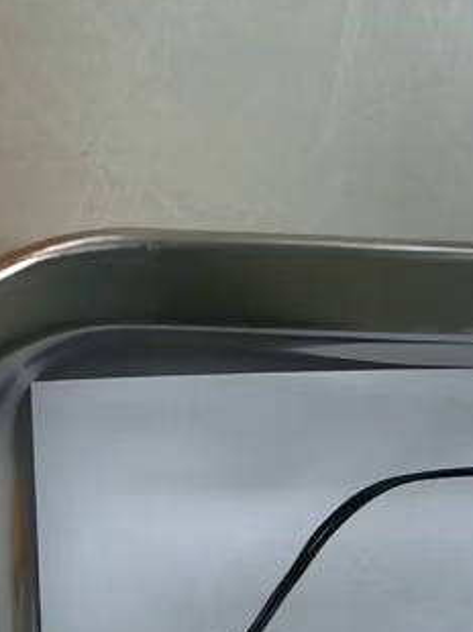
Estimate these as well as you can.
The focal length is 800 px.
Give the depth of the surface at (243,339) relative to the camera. Close to 11.0 centimeters.
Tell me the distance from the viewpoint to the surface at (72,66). Maybe 12.3 centimeters.
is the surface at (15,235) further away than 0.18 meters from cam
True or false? False
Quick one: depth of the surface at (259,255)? 10.2 centimeters from the camera.
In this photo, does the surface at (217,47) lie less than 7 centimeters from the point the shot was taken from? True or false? False
